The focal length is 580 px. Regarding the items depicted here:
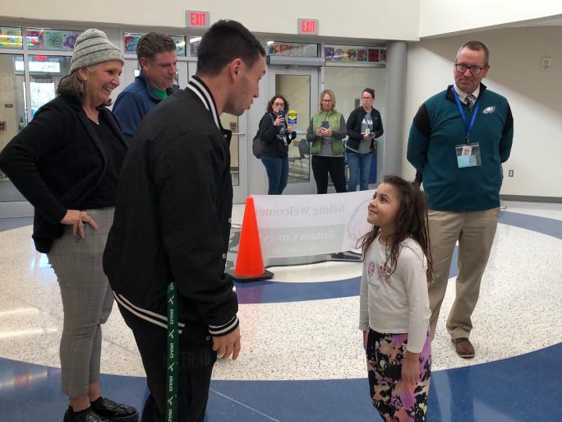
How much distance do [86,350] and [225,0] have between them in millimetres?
7632

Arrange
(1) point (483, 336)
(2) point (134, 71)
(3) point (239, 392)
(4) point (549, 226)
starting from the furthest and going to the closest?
1. (2) point (134, 71)
2. (4) point (549, 226)
3. (1) point (483, 336)
4. (3) point (239, 392)

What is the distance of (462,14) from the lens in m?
9.18

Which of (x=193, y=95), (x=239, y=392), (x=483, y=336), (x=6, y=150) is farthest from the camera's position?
(x=483, y=336)

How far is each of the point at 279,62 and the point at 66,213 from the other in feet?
26.6

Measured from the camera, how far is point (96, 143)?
2.43 meters

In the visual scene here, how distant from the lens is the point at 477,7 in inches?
348

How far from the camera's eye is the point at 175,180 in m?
1.53

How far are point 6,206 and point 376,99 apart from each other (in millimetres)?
6597

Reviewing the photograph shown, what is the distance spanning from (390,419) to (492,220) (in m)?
1.68

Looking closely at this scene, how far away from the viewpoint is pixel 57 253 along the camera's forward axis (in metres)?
2.43

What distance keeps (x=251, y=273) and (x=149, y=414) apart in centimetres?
336

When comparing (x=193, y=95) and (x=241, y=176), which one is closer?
(x=193, y=95)

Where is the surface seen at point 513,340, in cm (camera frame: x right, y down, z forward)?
(155, 87, 381)

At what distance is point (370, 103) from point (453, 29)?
2.24 meters

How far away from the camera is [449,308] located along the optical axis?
4.53 metres

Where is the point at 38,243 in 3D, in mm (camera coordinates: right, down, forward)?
(-1003, 133, 2433)

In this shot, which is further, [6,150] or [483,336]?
[483,336]

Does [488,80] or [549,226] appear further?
[488,80]

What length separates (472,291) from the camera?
3.60m

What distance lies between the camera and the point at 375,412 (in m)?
2.84

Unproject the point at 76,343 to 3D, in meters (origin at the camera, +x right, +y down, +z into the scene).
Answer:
(-0.88, 0.57, 2.52)

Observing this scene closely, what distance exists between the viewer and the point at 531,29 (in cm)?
952
